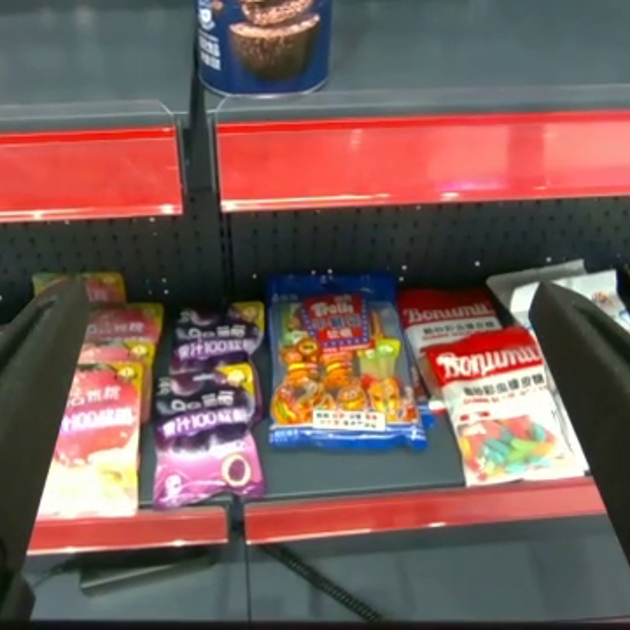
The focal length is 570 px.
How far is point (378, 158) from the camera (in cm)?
26.8
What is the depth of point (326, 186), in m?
0.272
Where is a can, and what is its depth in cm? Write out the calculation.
Pixel: (265, 37)
Edges: (198, 48), (329, 48)
Size in pixels = 329 - 198 = 131 px
Real size: about 6.2 cm
Depth = focal length * real size / size in pixels = 570 * 6.2 / 131 = 27.0 cm
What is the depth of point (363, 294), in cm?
70.8
